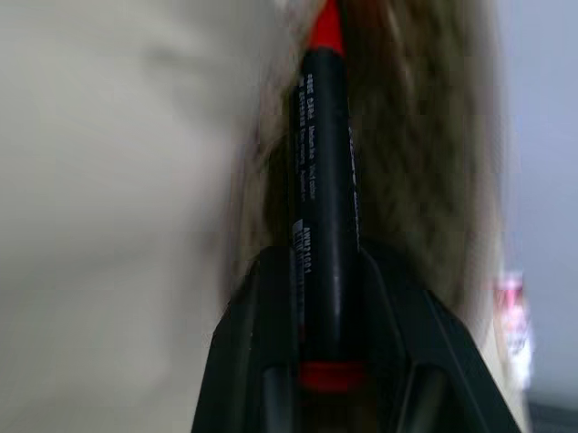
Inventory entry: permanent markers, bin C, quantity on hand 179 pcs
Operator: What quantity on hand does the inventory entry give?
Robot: 179 pcs
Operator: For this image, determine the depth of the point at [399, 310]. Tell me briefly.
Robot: Depth: 0.067 m.
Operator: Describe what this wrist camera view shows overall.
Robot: A dark gripper is in the foreground with a black marker-like object with red ends and small pale printing between its fingers. Behind it is a blurry brown and greenish surface, with a pale area on the left and a bluish-grey area on the right. A small blurry pink and white item is near the right edge.
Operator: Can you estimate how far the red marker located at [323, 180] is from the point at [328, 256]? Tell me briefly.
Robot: Just about 0.023 m.
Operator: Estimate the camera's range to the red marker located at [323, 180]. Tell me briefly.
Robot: Looks like 0.103 m.
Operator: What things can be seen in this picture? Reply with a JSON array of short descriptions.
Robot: ["black marker-like object with red ends", "dark gripper fingers", "blurry brown and greenish surface", "pale surface", "blurry pink and white item"]
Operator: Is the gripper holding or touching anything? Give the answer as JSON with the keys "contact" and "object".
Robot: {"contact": true, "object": "black marker-like object with red ends"}
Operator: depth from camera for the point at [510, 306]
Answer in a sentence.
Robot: The point at [510, 306] sits about 0.483 m away.
